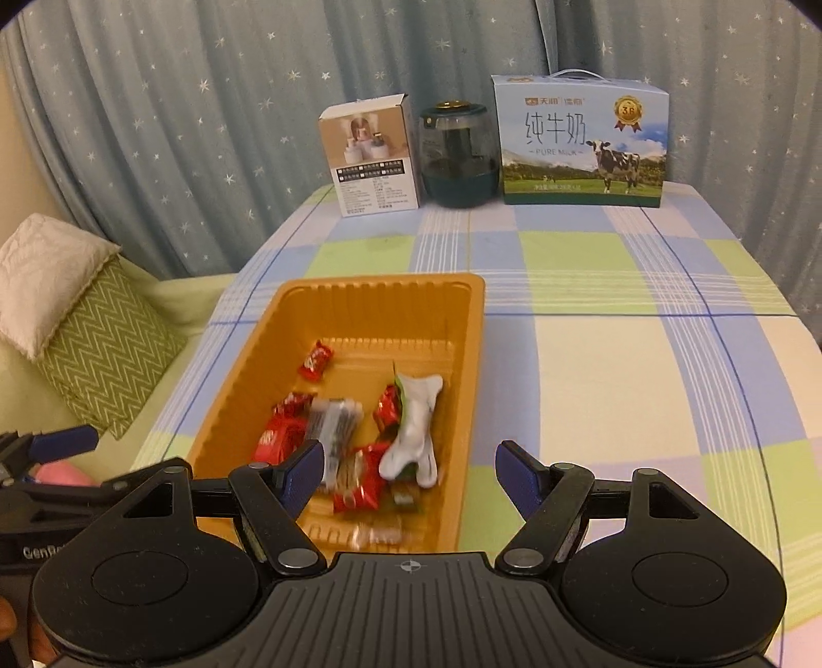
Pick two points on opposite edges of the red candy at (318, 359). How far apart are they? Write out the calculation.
Actual size ≈ 4.0 cm
Endpoints: (306, 379), (327, 346)
Apparent size = √((327 - 306)² + (379 - 346)²) = 39 px
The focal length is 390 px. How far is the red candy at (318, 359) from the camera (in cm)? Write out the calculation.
Distance from the camera = focal length × actual size / apparent size = 390 × 4.0 / 39 = 40.0 cm
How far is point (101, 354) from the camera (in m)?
0.784
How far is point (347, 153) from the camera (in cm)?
54.4
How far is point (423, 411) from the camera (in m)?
0.311
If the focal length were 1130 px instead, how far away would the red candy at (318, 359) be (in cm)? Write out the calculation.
Distance from the camera = focal length × actual size / apparent size = 1130 × 4.0 / 39 = 115.9 cm
